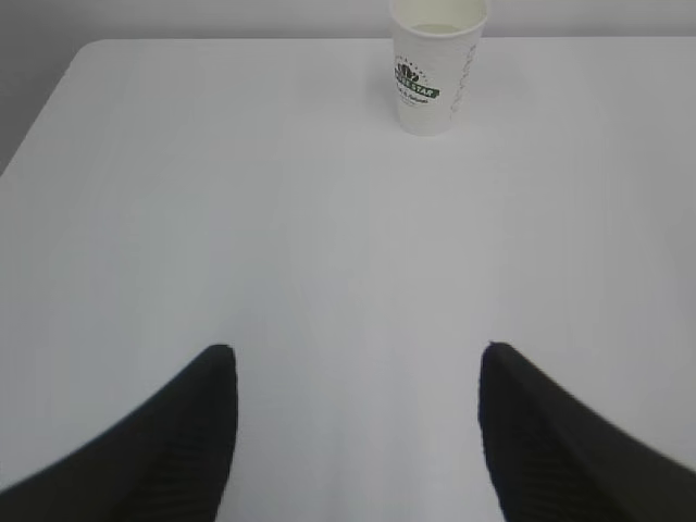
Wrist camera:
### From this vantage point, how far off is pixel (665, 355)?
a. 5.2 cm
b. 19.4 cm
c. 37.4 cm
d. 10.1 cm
c

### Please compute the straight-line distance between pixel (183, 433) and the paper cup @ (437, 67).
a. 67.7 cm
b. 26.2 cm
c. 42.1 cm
c

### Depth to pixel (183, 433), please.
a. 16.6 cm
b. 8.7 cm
b

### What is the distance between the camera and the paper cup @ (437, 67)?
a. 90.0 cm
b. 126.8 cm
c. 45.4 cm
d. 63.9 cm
c

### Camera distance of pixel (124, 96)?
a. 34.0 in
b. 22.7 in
b

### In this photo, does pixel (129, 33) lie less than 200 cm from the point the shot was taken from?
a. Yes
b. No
a

